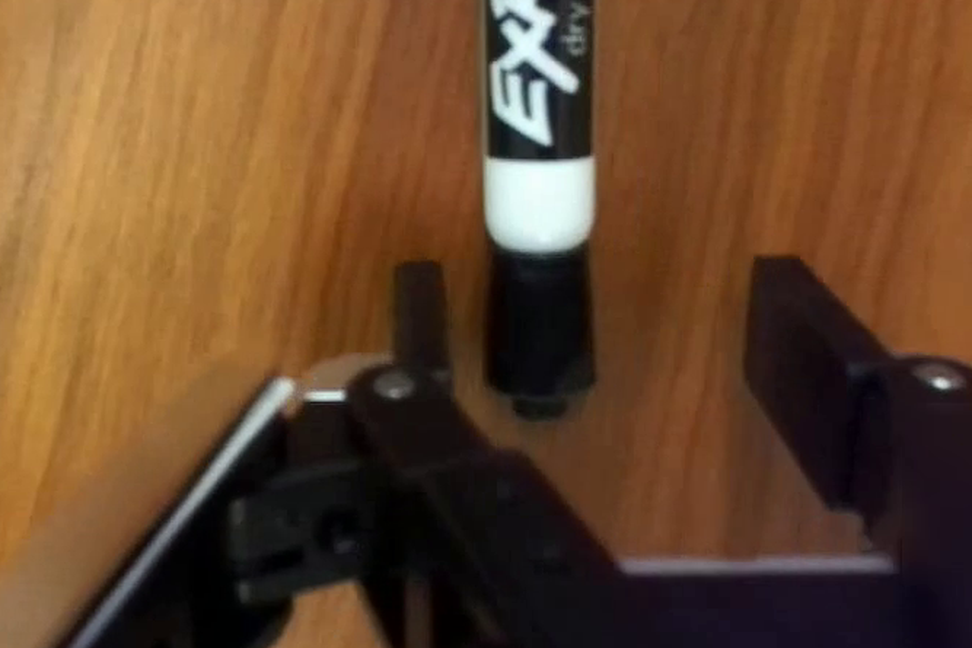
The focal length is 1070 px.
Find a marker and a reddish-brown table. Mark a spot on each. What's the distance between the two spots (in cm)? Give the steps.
Marker: pixel (542, 26), depth ≈ 14.6 cm
Reddish-brown table: pixel (5, 289), depth ≈ 16.4 cm
Difference across the image ≈ 8.9 cm
Depth difference = 16.4 − 14.6 = 1.8 cm
Total distance = √(difference across the image² + depth difference²) = √(8.9² + 1.8²) = 9.1 cm
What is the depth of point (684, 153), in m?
0.171
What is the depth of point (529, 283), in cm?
15.6
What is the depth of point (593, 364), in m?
0.166
